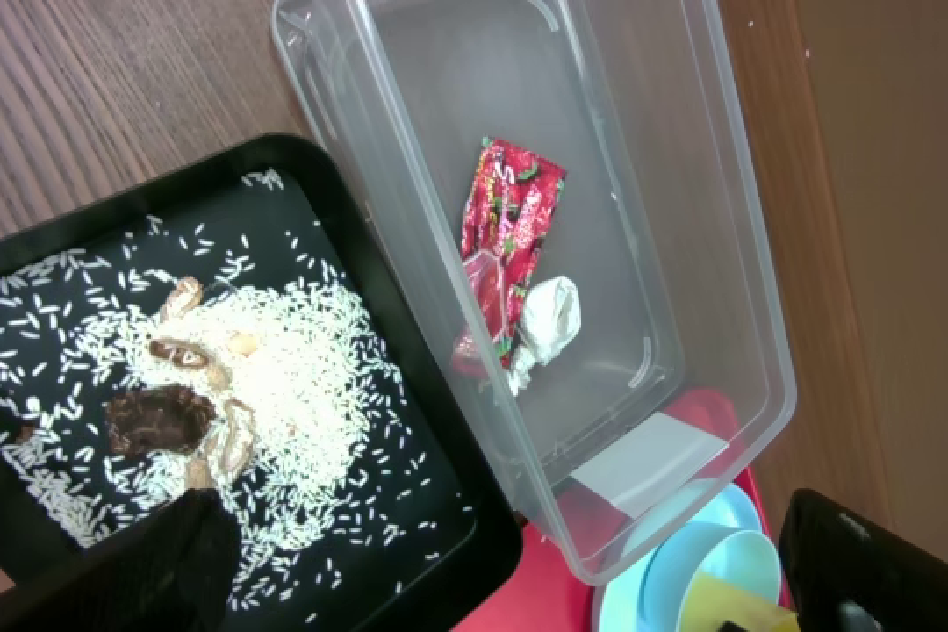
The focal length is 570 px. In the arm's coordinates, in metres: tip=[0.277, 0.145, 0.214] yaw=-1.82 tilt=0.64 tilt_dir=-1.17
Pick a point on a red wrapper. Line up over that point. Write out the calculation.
Red wrapper: at (518, 178)
Where the gripper would land: (282, 348)
Offset right in the picture ≈ 0.130 m
Offset up in the picture ≈ 0.095 m
Picture right, in the arm's axes = (cos(yaw), sin(yaw)) = (cos(-1.82), sin(-1.82)) = (-0.247, -0.969)
Picture up, in the arm's axes = (-sin(yaw), cos(yaw)) = (0.969, -0.247)
Move = offset right × picture right + offset up × picture up = 0.130 × (-0.247, -0.969) + 0.095 × (0.969, -0.247) = (0.060, -0.149) m
New position = tip + move = (0.277, 0.145) + (0.060, -0.149) = (0.337, -0.004) m
Length of the move = √(0.060² + (-0.149)²) = 0.161 m
Lined up before moving (within 0.02 m)? 0.161 ≥ 0.02, so no
